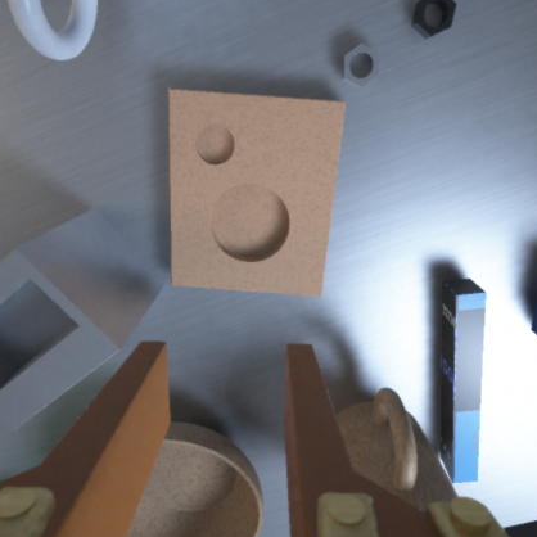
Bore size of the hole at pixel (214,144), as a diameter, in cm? Approx. 2.0 cm.
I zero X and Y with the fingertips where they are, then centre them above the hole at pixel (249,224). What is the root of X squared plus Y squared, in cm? Approx. 1.1 cm.
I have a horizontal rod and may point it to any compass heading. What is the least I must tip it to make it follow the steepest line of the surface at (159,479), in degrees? Approx. 0°.
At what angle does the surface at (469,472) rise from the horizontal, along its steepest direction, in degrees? Approx. 0°.
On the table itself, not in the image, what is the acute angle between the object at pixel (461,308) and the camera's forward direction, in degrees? Approx. 12°.
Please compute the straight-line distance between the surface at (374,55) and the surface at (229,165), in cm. Approx. 8.5 cm.
